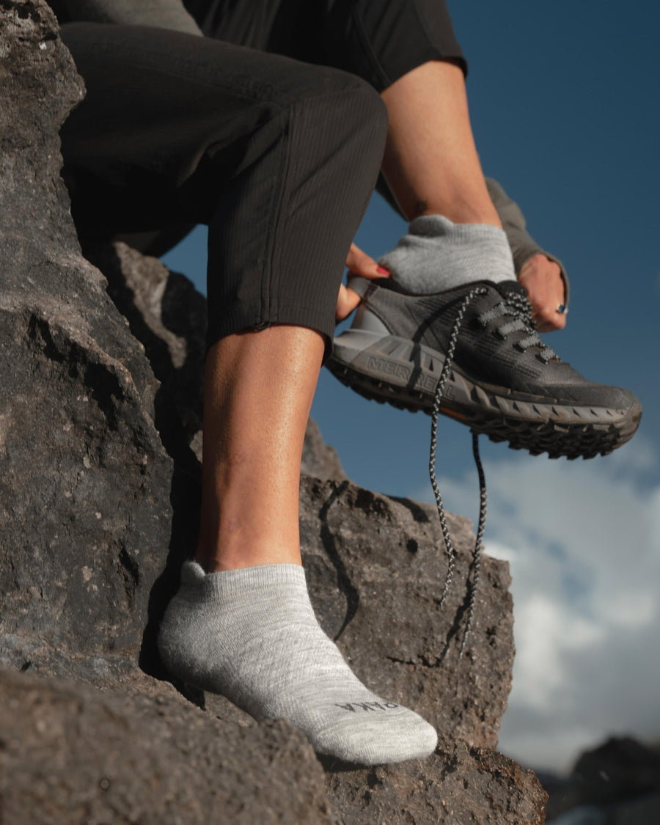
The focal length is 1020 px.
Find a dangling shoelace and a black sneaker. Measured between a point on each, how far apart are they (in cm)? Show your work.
Dangling shoelace: at (505, 329), depth ≈ 90.4 cm
Black sneaker: at (479, 367), depth ≈ 91.4 cm
Difference in the image plane ≈ 4.0 cm
Depth difference = 91.4 − 90.4 = 1.0 cm
Straight-line distance = √(difference in the image plane² + depth difference²) = √(4.0² + 1.0²) = 4.1 cm
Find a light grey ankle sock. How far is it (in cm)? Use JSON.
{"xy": [282, 664], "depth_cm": 69.3}
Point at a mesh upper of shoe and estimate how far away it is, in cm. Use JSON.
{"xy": [490, 340], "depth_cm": 90.9}
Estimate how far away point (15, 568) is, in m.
0.713
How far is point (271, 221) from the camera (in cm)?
75.7
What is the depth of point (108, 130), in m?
0.827
